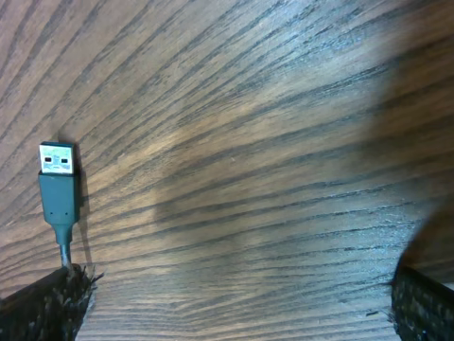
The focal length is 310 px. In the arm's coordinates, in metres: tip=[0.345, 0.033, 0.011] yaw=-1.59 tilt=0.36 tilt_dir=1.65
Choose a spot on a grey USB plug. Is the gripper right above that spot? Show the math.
Grey USB plug: pixel (57, 176)
Where the gripper would land: (265, 239)
Offset right in the image ≈ -0.093 m
Offset up in the image ≈ 0.011 m
Image right, in the arm's axes = (cos(yaw), sin(yaw)) = (cos(-1.59), sin(-1.59)) = (-0.019, -1.000)
Image up, in the arm's axes = (-sin(yaw), cos(yaw)) = (1.000, -0.019)
Move = offset right × image right + offset up × image up = -0.093 × (-0.019, -1.000) + 0.011 × (1.000, -0.019) = (0.013, 0.093) m
New position = tip + move = (0.345, 0.033) + (0.013, 0.093) = (0.358, 0.126) m
Distance to move = √(0.013² + 0.093²) = 0.094 m
Lined up (within 0.02 m)? 0.094 ≥ 0.02, so no
